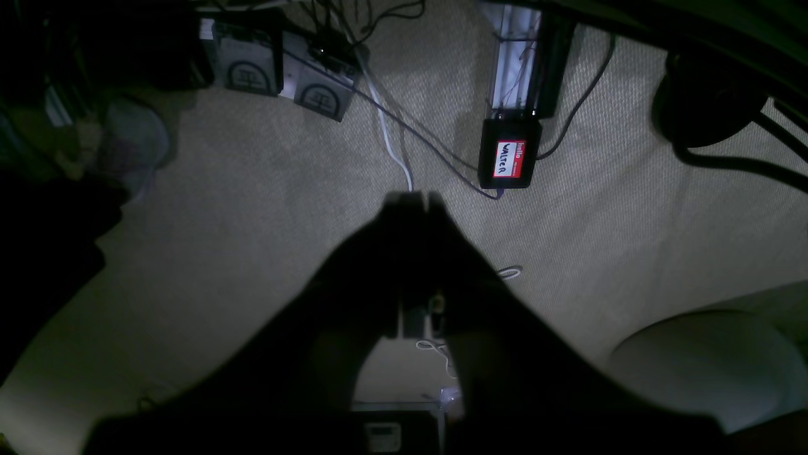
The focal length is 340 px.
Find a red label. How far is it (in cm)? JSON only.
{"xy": [510, 157], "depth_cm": 62.1}
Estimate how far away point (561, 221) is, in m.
0.793
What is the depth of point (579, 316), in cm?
100.1
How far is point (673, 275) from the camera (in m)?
0.885
